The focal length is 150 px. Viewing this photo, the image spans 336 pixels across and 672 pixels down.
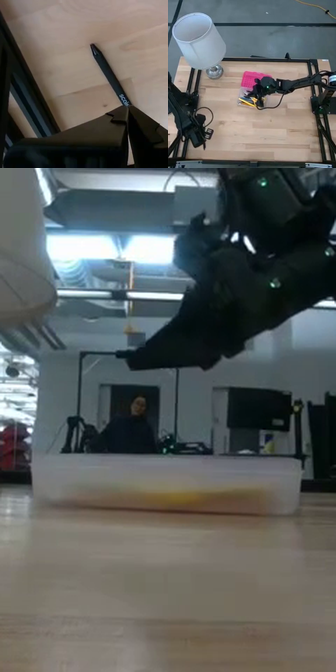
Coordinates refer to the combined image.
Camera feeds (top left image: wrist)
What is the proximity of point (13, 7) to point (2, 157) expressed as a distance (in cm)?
13.3

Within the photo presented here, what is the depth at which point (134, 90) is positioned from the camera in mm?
176

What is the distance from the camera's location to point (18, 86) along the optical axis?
0.17 m

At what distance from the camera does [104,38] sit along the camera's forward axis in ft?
0.51

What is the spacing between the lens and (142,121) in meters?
0.07

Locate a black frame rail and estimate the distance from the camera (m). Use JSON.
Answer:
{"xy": [8, 84], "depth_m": 0.147}

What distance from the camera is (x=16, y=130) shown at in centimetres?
21.6

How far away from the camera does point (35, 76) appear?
0.19m

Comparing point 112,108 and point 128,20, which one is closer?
point 128,20

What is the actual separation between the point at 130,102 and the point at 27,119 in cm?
12.7

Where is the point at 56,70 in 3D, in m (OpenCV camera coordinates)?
(-0.031, -0.016, 0.179)

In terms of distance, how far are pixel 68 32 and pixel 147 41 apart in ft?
0.27

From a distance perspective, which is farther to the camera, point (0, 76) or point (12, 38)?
point (12, 38)

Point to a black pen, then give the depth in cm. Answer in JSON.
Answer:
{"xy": [107, 74], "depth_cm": 16.9}

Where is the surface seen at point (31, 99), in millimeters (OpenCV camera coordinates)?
(-58, 18, 181)

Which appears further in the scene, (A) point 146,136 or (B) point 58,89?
(B) point 58,89

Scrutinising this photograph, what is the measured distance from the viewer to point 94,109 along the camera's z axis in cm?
19.5

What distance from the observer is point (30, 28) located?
0.537ft

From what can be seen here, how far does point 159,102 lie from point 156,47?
0.07 meters
